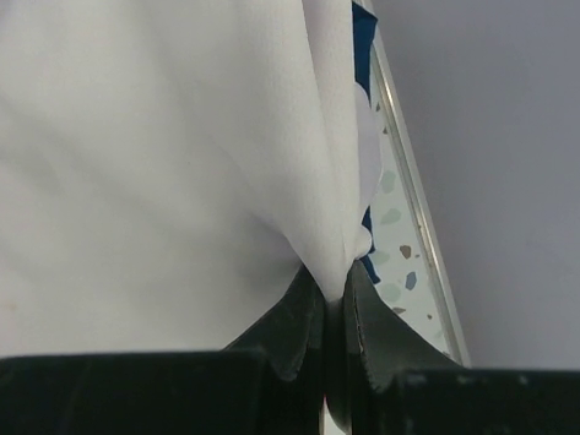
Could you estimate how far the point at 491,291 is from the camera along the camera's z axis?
427 millimetres

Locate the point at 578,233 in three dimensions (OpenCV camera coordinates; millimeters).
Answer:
(211, 12, 334)

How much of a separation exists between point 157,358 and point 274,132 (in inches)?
3.88

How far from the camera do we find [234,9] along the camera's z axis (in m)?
0.12

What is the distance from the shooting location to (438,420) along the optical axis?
1.19 inches

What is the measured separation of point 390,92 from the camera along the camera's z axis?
41.8 cm

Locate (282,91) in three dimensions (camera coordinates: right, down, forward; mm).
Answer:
(-2, -32, 121)

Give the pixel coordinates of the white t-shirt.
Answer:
(145, 142)

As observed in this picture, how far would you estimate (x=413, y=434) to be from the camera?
3.0 cm

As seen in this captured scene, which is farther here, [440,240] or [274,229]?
[440,240]

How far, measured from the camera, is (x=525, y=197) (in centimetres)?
36.3

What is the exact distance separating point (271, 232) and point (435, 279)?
326mm

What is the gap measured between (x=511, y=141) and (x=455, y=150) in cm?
5.8

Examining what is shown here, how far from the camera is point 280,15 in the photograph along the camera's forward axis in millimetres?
115

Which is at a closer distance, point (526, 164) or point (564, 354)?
point (526, 164)

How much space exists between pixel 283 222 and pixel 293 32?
5.1 cm

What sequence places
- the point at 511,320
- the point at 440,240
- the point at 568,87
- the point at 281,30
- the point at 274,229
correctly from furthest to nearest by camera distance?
1. the point at 440,240
2. the point at 511,320
3. the point at 568,87
4. the point at 274,229
5. the point at 281,30

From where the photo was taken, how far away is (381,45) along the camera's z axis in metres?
0.42
